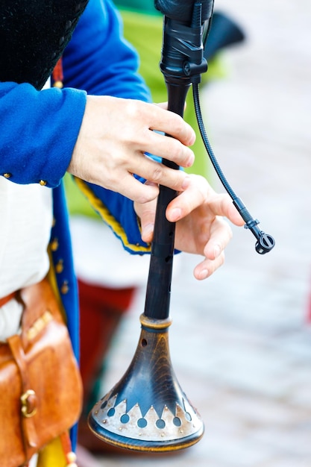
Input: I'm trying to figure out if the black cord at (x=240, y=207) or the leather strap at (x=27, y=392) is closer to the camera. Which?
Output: the black cord
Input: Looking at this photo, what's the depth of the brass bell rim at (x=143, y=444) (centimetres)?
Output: about 108.0 cm
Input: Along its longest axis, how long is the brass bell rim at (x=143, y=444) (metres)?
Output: about 0.093 m
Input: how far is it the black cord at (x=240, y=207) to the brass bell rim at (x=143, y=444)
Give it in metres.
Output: about 0.216 m
